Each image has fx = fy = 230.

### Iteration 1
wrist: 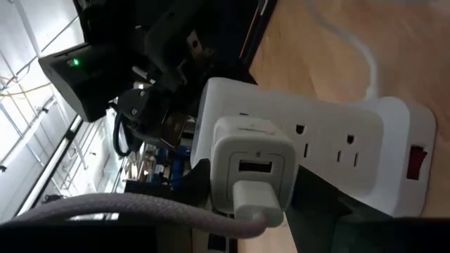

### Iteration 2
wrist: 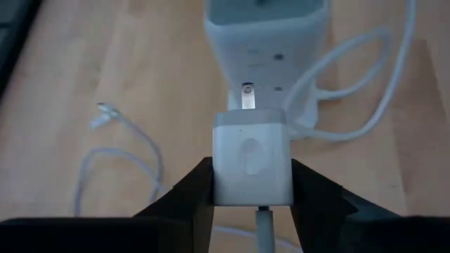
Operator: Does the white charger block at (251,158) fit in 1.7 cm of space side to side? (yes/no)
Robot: no
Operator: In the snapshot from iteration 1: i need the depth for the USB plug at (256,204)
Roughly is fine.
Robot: 7 cm
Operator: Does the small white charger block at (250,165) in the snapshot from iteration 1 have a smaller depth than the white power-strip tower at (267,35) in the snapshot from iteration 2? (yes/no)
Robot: yes
